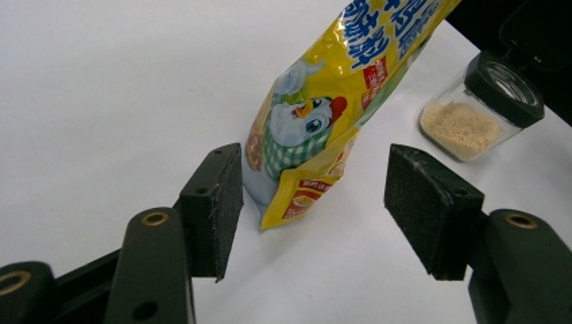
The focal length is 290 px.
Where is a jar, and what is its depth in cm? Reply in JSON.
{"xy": [487, 105], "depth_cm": 26.3}
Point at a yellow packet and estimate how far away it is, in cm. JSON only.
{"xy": [335, 87], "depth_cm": 14.2}
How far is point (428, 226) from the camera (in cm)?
8.0
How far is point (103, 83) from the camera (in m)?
0.21
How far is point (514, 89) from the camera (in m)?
0.27
